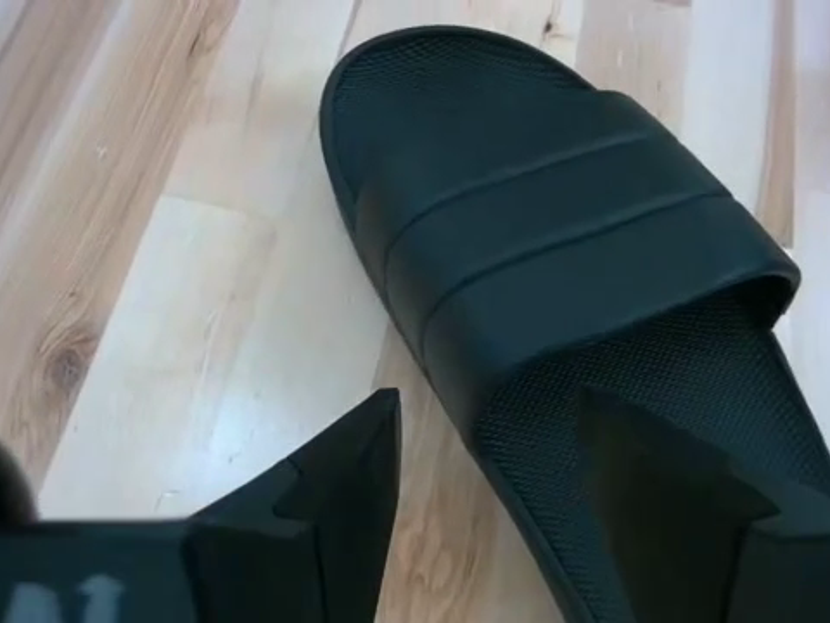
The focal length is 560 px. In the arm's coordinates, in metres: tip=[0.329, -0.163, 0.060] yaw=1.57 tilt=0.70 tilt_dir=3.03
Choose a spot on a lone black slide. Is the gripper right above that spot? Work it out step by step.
Lone black slide: pixel (578, 295)
Spot straight below the gripper: (478, 430)
Error right in the image ≈ 0.021 m
Error up in the image ≈ 0.028 m
Image right, in the arm's axes = (cos(yaw), sin(yaw)) = (cos(1.57), sin(1.57)) = (0.001, 1.000)
Image up, in the arm's axes = (-sin(yaw), cos(yaw)) = (-1.000, 0.001)
Move = error right × image right + error up × image up = 0.021 × (0.001, 1.000) + 0.028 × (-1.000, 0.001) = (-0.028, 0.021) m
Goal = tip + move = (0.329, -0.163) + (-0.028, 0.021) = (0.301, -0.142) m
Length of the move = √((-0.028)² + 0.021²) = 0.035 m
Lined up (within 0.02 m)? 0.035 ≥ 0.02, so no
